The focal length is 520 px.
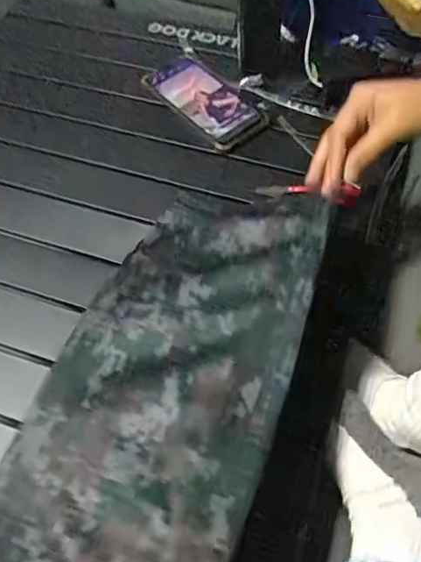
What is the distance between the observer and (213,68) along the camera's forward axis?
704mm

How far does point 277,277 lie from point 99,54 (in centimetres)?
44.5

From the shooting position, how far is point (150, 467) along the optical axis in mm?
371

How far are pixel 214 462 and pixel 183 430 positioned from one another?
0.042 meters

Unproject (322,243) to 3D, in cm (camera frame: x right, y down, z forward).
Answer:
(9.0, -3.0, 41.5)

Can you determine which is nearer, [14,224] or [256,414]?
[256,414]

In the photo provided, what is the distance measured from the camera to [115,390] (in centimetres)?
41.2

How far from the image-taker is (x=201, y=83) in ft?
2.138

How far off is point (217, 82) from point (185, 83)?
0.138 ft

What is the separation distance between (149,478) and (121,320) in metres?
0.137

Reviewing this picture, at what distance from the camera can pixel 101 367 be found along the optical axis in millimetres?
428

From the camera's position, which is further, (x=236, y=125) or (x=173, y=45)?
(x=173, y=45)

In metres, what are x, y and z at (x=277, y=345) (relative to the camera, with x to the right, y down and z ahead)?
(0.050, 0.049, 0.394)

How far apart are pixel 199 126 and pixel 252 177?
0.099 meters

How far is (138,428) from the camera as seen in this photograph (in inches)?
15.32

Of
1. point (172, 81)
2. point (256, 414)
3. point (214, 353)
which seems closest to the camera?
point (256, 414)

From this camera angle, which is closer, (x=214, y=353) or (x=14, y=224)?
(x=214, y=353)

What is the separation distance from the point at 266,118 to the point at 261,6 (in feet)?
0.605

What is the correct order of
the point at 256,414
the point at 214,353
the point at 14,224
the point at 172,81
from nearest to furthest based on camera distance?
the point at 256,414 → the point at 214,353 → the point at 14,224 → the point at 172,81

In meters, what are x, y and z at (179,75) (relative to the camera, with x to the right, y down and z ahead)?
(-0.040, -0.269, 0.672)

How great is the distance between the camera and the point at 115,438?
0.387 metres

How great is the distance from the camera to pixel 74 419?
1.332ft

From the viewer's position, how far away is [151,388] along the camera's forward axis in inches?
15.89
